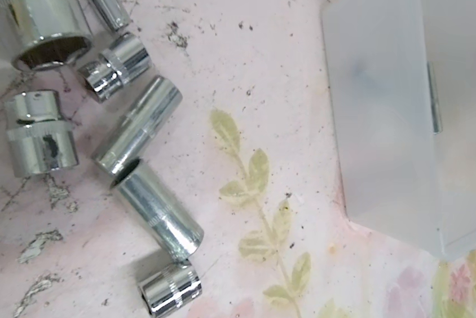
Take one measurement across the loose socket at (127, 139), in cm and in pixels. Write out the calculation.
Actual size: about 4.8 cm
Edges: (103, 170), (171, 83)
Size in pixels = sqrt((171 - 103)^2 + (170 - 83)^2) = 110 px
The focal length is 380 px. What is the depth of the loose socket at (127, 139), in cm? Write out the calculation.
Distance from the camera = focal length * actual size / size in pixels = 380 * 4.8 / 110 = 16.6 cm
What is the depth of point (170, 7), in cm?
19.0
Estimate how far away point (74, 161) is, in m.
0.155
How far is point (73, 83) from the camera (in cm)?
17.0
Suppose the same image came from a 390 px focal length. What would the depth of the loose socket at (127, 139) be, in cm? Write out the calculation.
Distance from the camera = focal length * actual size / size in pixels = 390 * 4.8 / 110 = 17.0 cm
